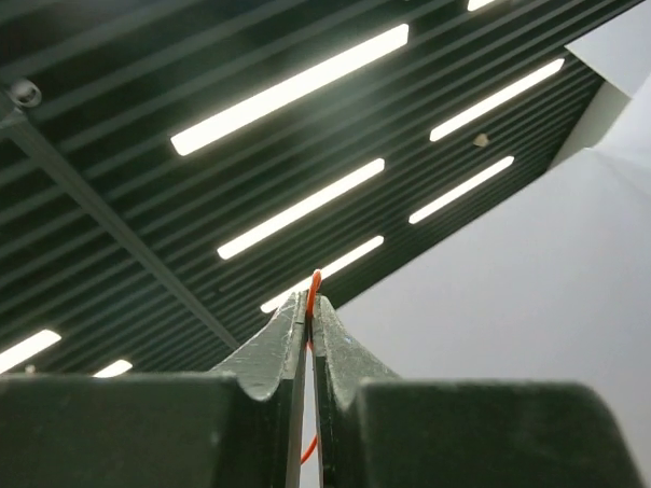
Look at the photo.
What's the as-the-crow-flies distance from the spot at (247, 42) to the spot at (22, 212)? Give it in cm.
About 104 cm.

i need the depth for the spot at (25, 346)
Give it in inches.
About 81 in.

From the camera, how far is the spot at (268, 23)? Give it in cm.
About 158 cm.

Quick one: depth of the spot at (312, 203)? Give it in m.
About 2.62 m.

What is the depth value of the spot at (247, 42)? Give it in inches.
About 62 in.

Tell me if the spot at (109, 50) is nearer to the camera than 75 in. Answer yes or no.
Yes.

